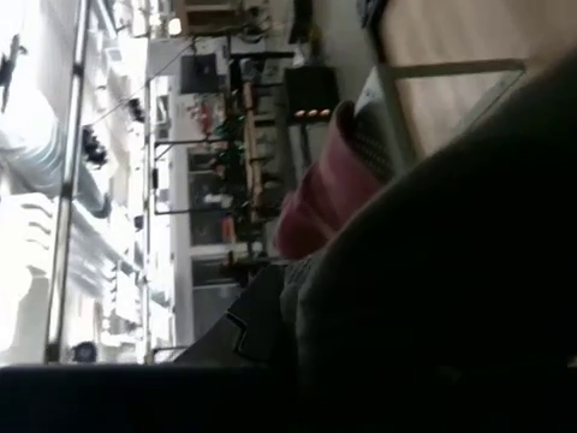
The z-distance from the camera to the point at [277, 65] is 184.0 inches.
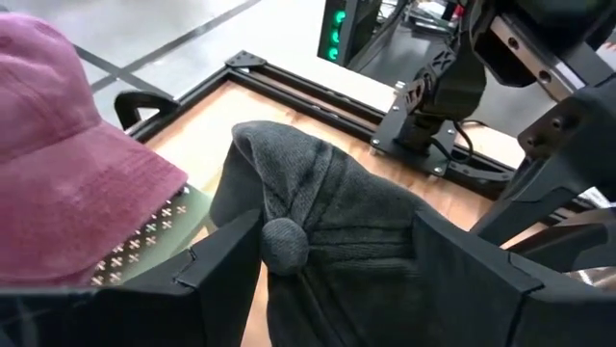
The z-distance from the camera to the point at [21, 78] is 7.4 inches.
